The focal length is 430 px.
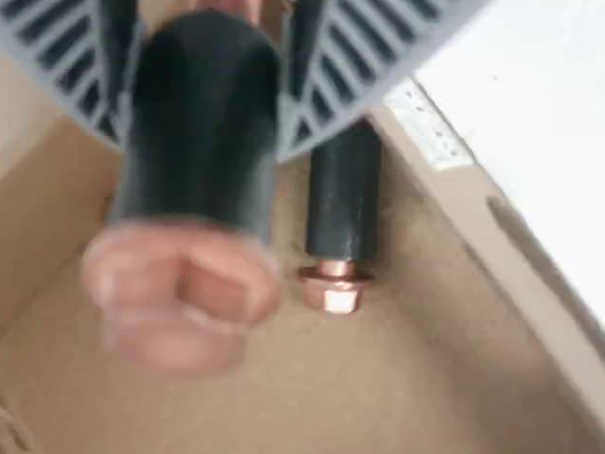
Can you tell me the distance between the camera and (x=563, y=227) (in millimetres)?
301

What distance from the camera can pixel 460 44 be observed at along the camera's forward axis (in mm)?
335

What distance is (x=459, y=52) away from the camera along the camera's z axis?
33.1cm

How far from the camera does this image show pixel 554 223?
300 mm

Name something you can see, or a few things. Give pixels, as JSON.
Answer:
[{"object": "cardboard box", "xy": [495, 238]}]
